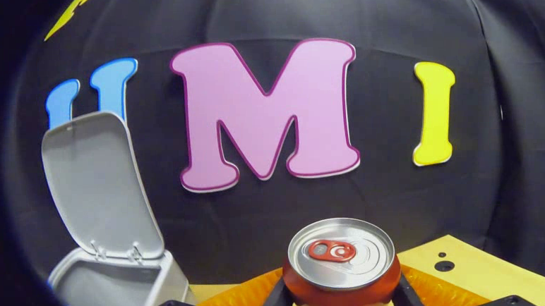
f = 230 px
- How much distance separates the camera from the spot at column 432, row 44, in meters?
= 0.401
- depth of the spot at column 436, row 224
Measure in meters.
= 0.500
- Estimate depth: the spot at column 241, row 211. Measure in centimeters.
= 45.1
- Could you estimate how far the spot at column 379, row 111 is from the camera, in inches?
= 16.7
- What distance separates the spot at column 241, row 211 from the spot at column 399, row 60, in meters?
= 0.506
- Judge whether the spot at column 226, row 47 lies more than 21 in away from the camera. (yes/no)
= no
